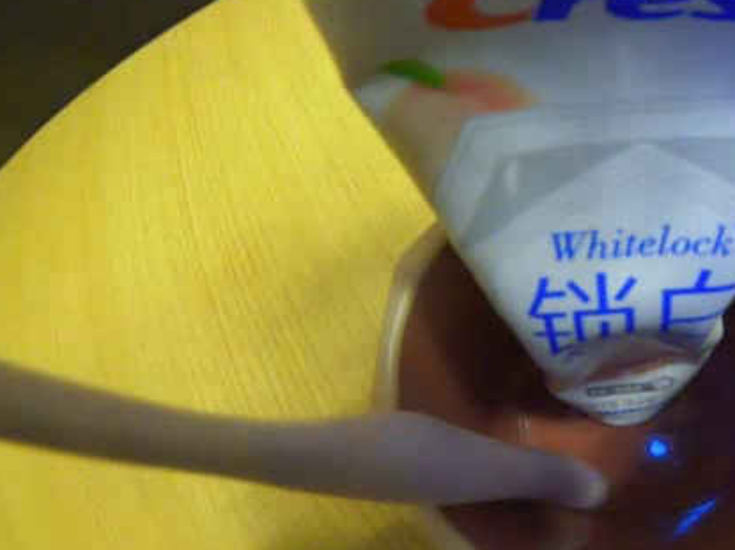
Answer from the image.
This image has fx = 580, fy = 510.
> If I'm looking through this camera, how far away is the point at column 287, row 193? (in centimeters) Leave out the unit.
27.9
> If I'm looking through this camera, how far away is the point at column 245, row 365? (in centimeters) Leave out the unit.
24.3
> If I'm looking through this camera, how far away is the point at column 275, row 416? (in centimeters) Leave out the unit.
22.4
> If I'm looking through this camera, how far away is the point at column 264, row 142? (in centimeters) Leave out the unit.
30.2
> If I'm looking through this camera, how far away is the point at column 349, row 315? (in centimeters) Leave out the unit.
23.4
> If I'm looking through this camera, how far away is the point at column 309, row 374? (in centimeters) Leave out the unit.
22.9
